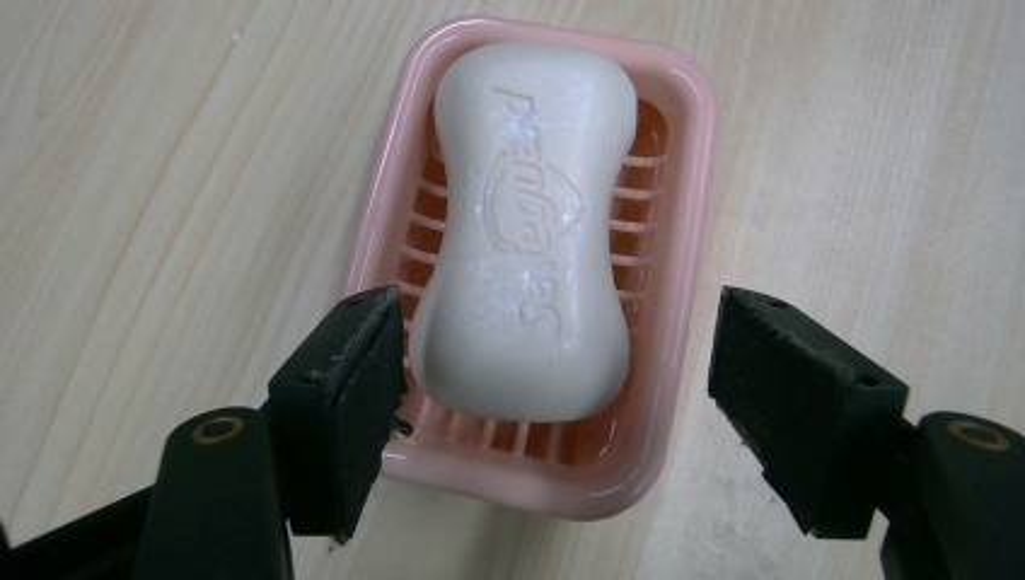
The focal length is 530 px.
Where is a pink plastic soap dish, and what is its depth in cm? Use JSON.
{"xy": [566, 470], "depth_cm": 12.5}
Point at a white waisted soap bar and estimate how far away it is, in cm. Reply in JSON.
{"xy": [518, 334], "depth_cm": 11.0}
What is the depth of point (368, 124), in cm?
17.3
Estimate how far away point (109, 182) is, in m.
0.173
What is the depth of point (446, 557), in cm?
14.9
